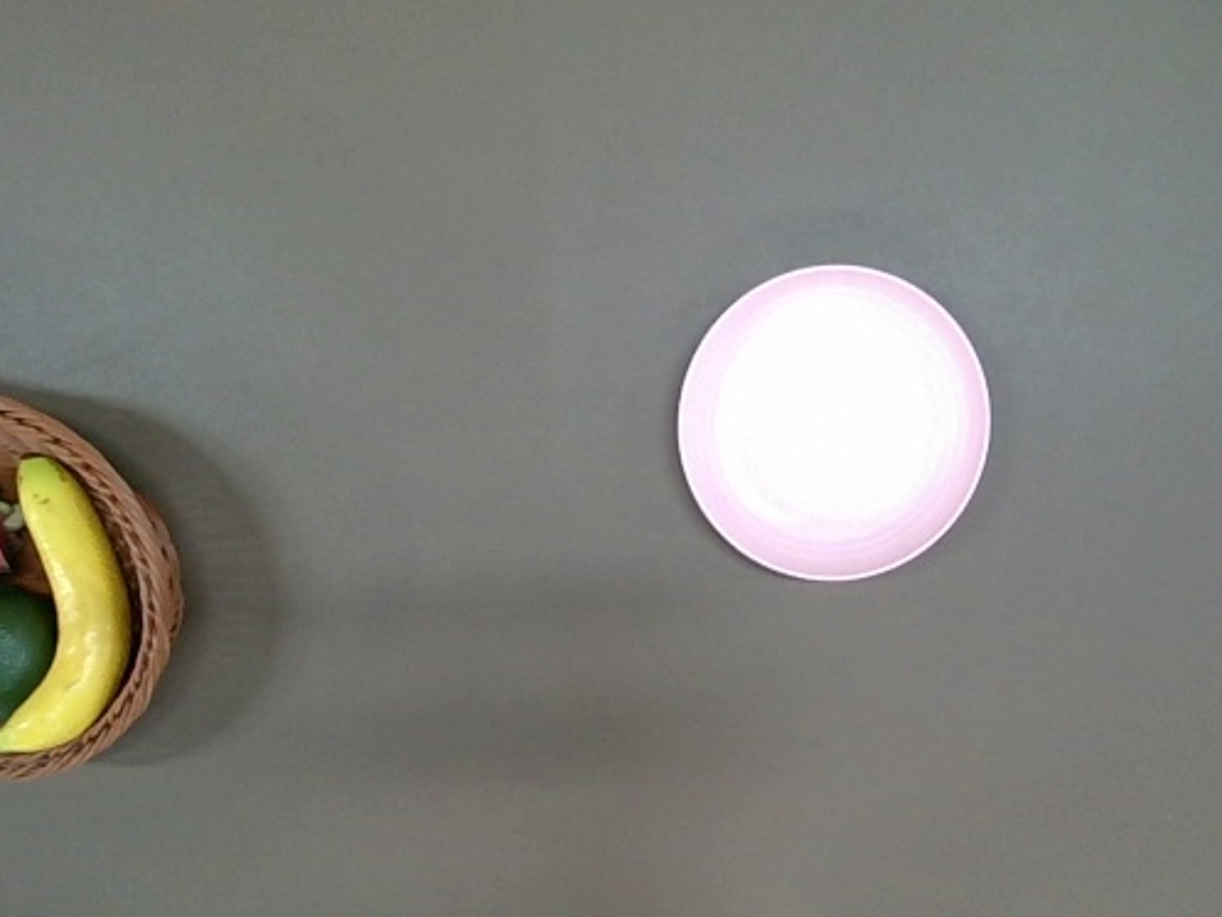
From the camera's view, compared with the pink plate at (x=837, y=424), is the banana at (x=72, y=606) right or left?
left
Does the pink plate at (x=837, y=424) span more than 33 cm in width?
no
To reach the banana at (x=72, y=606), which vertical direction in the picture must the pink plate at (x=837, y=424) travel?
down
